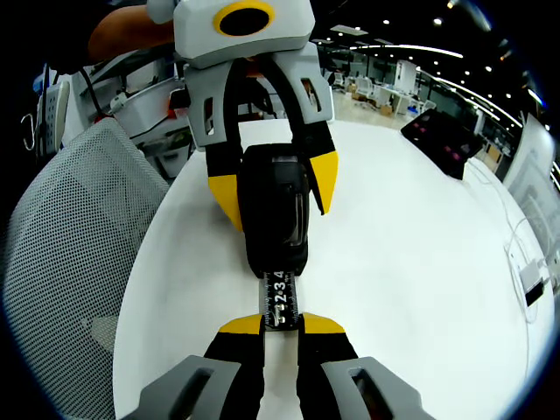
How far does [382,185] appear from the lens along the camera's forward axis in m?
0.214

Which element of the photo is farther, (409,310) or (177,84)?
(177,84)

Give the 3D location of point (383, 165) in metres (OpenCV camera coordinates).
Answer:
(0.155, -0.086, 0.245)

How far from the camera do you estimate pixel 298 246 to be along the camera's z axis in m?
0.129

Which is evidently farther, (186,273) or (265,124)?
(265,124)

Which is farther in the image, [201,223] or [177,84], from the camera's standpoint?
[177,84]

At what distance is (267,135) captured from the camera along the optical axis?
389 millimetres

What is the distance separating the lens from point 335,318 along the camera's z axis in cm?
11.9

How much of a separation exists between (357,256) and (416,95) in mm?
4910

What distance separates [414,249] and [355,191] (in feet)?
0.316

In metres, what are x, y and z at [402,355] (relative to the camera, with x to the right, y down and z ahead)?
(0.091, 0.102, 0.091)

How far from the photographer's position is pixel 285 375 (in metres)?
0.093

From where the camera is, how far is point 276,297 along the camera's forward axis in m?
0.122

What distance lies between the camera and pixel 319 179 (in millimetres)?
126

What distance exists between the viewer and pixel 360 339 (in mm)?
106

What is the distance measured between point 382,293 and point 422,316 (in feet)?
0.152

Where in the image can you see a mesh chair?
(70, 227)

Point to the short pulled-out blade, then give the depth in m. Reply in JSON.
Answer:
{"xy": [280, 300], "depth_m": 0.120}

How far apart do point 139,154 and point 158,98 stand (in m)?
1.009
